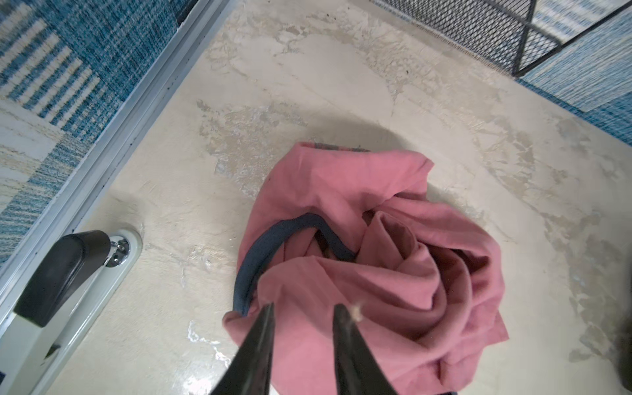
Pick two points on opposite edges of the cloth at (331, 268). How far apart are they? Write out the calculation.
True size ~ 23.9 cm
Endpoints: (238, 268), (500, 268)
Size in the image = 500 - 238 = 262 px
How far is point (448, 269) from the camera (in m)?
0.196
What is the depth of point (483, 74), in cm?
34.8
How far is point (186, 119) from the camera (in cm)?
26.3
